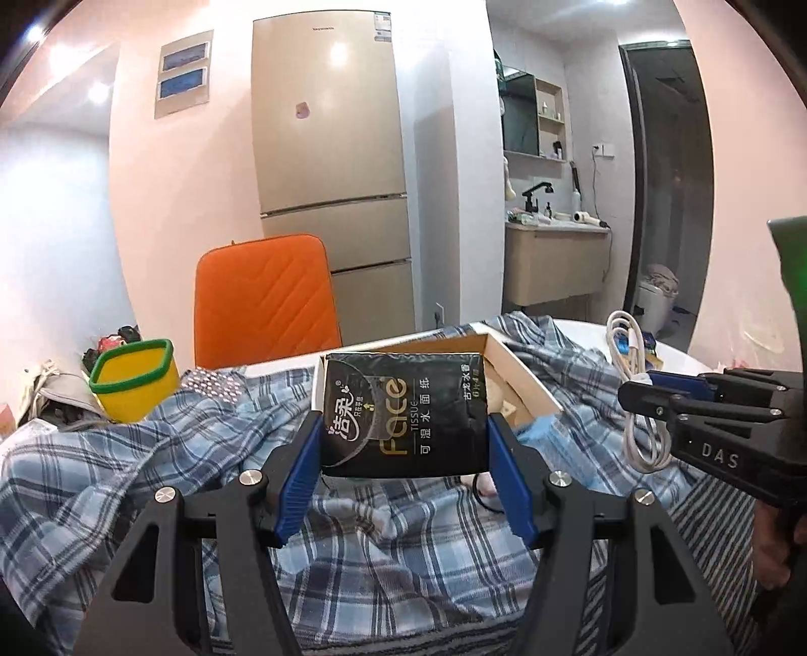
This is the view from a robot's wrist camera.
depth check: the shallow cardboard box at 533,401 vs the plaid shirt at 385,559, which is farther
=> shallow cardboard box
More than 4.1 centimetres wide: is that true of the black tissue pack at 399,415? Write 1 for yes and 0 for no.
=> 1
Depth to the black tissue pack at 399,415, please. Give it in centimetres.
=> 10.9
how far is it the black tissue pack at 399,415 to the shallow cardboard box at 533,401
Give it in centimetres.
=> 26.4
